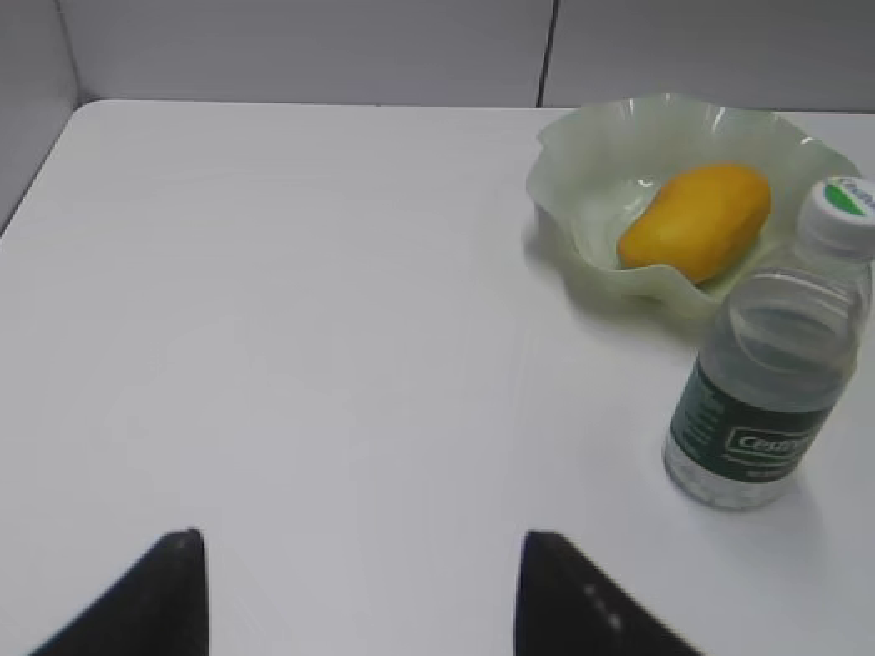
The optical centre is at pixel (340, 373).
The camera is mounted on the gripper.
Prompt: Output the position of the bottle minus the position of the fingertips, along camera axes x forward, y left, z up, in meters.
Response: 0.221, -0.178, 0.037

